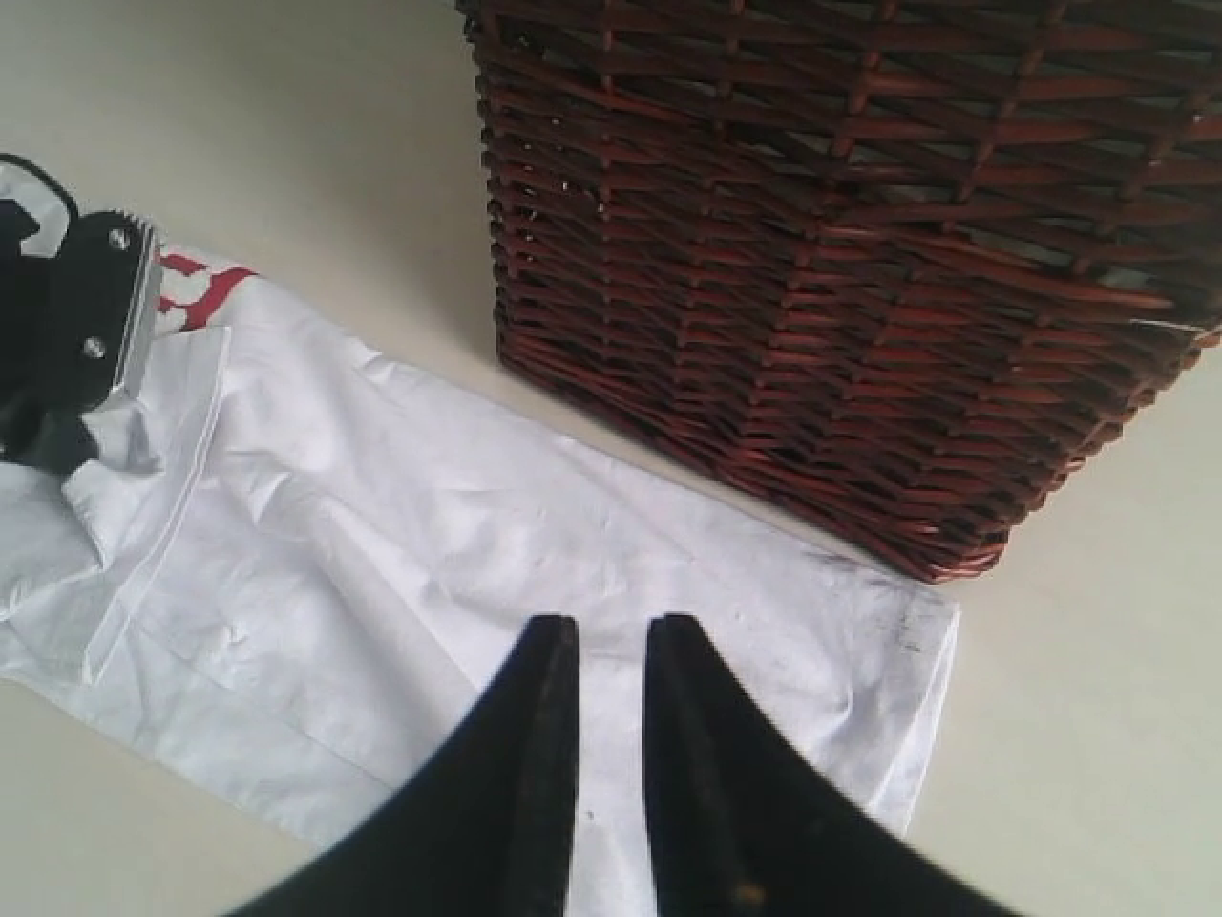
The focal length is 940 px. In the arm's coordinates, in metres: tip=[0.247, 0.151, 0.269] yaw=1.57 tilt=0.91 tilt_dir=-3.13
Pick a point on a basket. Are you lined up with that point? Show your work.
Basket: pixel (875, 258)
Where the gripper would land if it went straight down: (608, 903)
Error right in the image ≈ 0.089 m
Error up in the image ≈ 0.179 m
Image right, in the arm's axes = (cos(yaw), sin(yaw)) = (cos(1.57), sin(1.57)) = (0.001, 1.000)
Image up, in the arm's axes = (-sin(yaw), cos(yaw)) = (-1.000, 0.001)
Move = error right · image right + error up · image up = 0.089 · (0.001, 1.000) + 0.179 · (-1.000, 0.001) = (-0.179, 0.089) m
New position = tip + move = (0.247, 0.151) + (-0.179, 0.089) = (0.068, 0.240) m
Length of the move = √((-0.179)² + 0.089²) = 0.200 m
Lined up (within 0.02 m)? 0.200 ≥ 0.02, so no
